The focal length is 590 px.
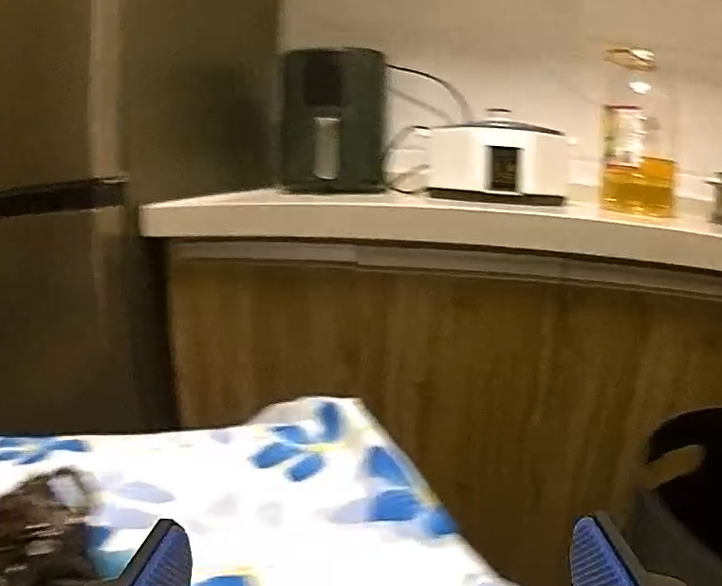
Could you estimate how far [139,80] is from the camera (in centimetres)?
82.4

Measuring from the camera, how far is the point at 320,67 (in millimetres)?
1098

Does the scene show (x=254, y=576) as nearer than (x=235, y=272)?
Yes

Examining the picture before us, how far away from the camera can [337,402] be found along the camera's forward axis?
1.592ft

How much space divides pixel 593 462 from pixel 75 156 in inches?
34.98

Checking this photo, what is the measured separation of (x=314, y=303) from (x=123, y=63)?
1.563 feet

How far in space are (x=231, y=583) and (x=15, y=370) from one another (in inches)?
30.87

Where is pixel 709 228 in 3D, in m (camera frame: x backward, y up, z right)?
(-0.819, 0.124, 0.562)

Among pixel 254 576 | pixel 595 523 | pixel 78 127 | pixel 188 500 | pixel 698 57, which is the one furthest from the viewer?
pixel 698 57

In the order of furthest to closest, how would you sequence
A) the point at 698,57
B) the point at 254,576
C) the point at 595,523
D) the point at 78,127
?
the point at 698,57 → the point at 78,127 → the point at 254,576 → the point at 595,523

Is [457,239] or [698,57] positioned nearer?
[457,239]

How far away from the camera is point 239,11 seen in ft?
3.638

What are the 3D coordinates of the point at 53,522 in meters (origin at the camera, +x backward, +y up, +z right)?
(-0.199, -0.089, -0.127)

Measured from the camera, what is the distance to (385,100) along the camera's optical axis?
1.178 m

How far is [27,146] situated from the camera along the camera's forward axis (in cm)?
76.3

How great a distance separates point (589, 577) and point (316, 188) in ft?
3.414

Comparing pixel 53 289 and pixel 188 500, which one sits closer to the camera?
pixel 188 500

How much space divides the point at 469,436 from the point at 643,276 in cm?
34.9

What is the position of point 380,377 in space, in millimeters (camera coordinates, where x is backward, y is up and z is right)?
(-851, -125, 29)

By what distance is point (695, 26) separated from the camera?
109.7 cm

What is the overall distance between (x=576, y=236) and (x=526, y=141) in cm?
29.6

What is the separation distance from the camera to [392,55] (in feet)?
4.199

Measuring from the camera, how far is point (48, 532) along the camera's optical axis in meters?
0.195
